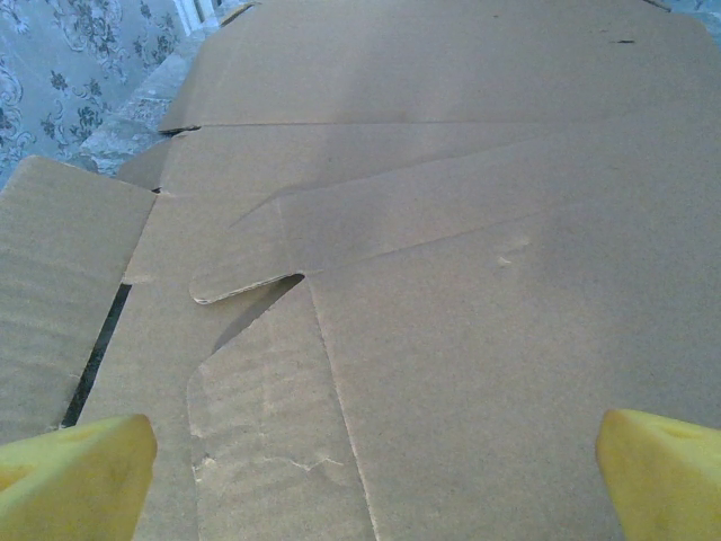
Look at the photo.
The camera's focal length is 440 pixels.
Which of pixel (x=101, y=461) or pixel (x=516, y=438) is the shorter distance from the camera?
Pixel (x=101, y=461)
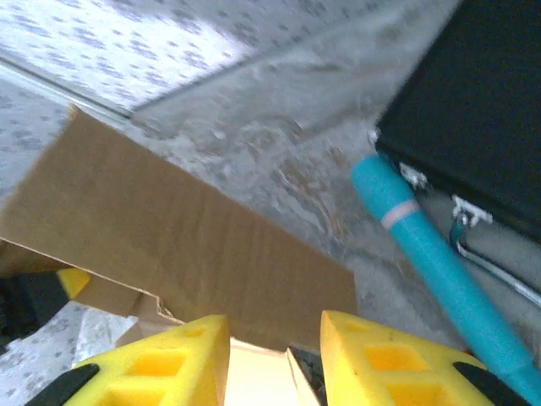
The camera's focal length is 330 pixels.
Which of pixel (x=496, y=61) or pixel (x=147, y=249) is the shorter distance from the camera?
Pixel (x=147, y=249)
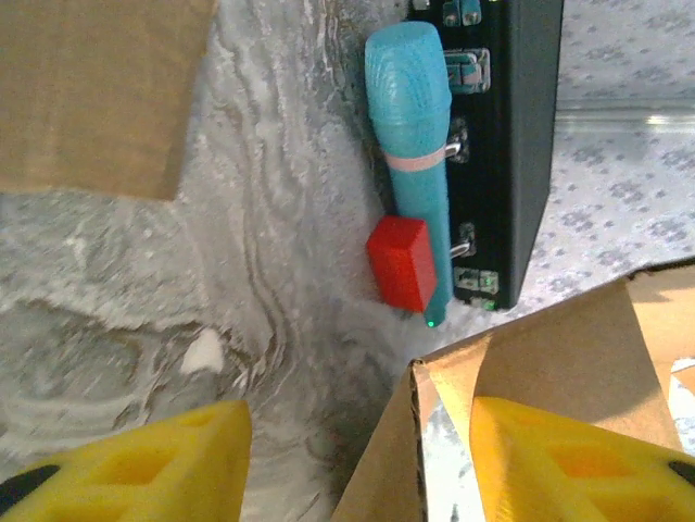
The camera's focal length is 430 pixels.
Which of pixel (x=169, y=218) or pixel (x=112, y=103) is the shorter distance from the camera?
Pixel (x=112, y=103)
